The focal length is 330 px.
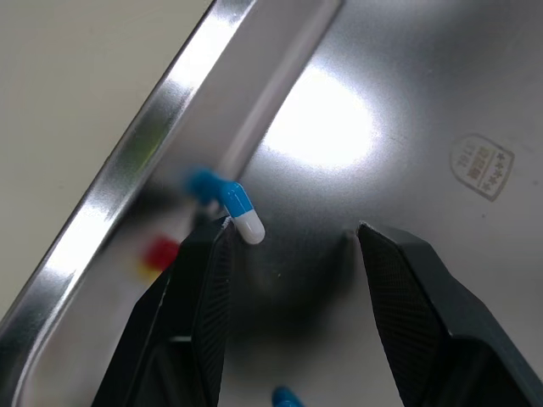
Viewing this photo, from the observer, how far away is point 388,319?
0.089 meters

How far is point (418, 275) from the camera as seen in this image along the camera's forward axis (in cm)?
6.7

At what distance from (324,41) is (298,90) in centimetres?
2.1

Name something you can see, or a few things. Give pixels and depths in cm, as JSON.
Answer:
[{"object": "red-yellow capsule", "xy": [158, 253], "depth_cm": 9.9}, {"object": "blue-white capsule", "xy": [239, 214], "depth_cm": 10.2}]

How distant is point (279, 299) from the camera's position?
0.339ft

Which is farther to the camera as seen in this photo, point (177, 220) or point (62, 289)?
point (177, 220)

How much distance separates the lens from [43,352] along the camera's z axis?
83mm

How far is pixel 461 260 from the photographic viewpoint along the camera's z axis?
0.366ft

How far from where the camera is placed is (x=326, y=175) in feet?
0.357

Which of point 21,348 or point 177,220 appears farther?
point 177,220

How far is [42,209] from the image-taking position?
10.4cm

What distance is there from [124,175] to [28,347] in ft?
0.143

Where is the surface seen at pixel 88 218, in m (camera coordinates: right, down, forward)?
(-0.044, 0.003, 0.078)

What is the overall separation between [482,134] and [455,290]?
78mm

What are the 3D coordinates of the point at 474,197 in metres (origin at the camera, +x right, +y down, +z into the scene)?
(0.070, -0.003, 0.115)

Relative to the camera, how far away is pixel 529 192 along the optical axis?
0.117m

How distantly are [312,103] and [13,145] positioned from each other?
0.325 ft
